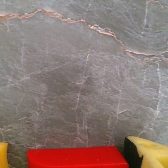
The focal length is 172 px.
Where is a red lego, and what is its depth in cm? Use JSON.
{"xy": [77, 166], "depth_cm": 7.3}
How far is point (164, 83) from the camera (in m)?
0.092
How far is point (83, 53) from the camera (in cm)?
9.1
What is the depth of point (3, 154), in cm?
7.8
